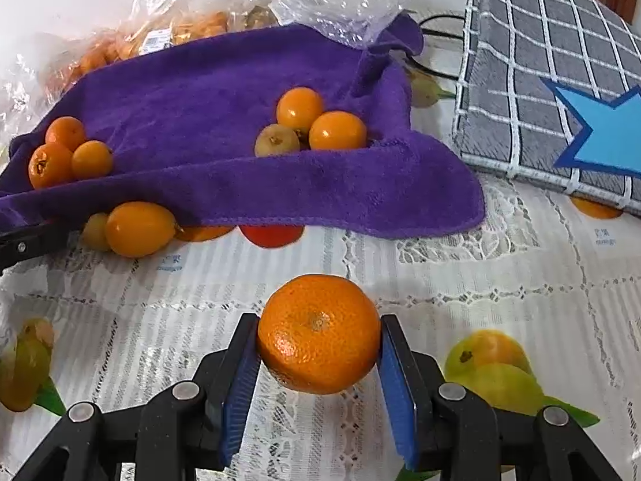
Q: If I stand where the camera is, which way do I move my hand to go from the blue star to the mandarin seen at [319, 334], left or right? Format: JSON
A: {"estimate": "left"}
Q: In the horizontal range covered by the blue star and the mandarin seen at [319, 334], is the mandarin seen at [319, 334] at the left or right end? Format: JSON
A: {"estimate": "left"}
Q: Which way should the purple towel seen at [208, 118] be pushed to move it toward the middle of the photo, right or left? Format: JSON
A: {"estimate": "right"}
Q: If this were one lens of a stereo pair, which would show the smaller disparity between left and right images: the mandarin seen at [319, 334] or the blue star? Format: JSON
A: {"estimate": "the blue star"}
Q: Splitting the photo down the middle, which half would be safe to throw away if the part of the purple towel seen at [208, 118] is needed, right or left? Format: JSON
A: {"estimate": "right"}
